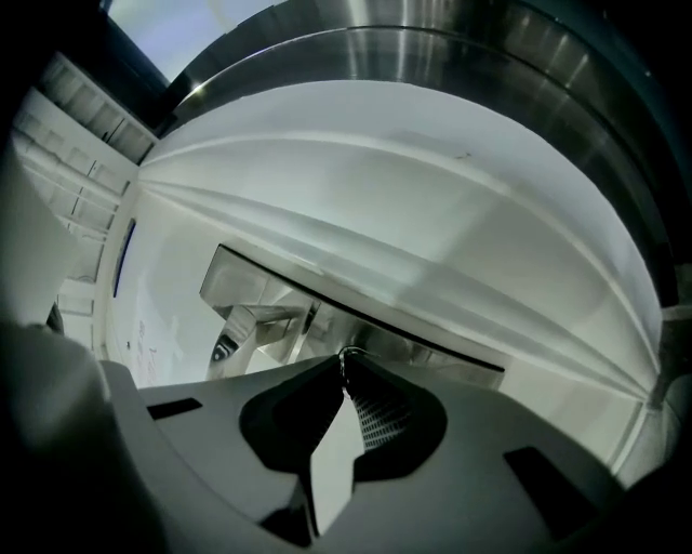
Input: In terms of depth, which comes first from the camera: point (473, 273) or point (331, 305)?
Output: Point (473, 273)
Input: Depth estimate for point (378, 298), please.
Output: 119 millimeters
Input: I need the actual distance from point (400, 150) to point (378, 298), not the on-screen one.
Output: 106 millimeters
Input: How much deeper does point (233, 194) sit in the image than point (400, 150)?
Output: 42 millimeters
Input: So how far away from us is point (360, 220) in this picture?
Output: 105 millimeters
